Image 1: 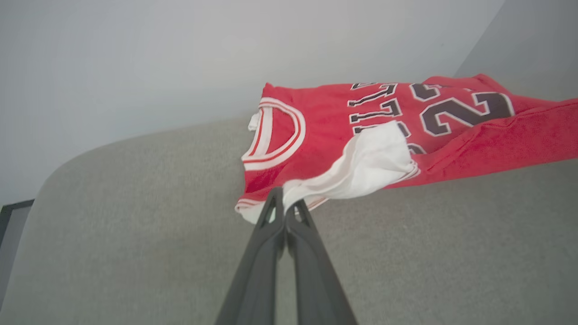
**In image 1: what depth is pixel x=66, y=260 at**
The image puts pixel x=66, y=260 at a depth of 22.1 centimetres.

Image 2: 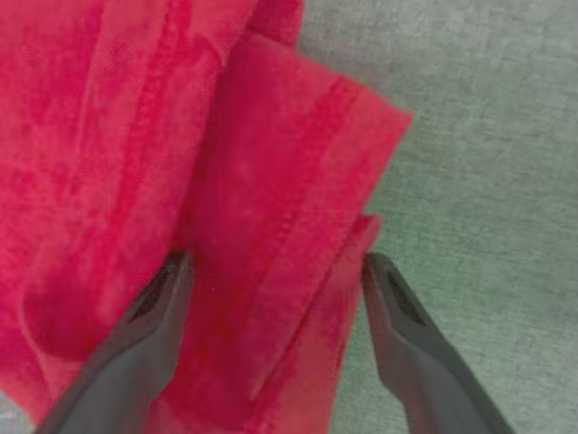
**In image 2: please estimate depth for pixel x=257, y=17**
The image puts pixel x=257, y=17 at a depth of 9.3 centimetres.

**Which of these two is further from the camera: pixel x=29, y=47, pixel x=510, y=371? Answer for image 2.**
Between pixel x=510, y=371 and pixel x=29, y=47, the one that lies farther from the camera is pixel x=510, y=371.

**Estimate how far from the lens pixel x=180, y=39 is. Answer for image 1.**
The z-distance from the camera to pixel x=180, y=39 is 38.4 centimetres.

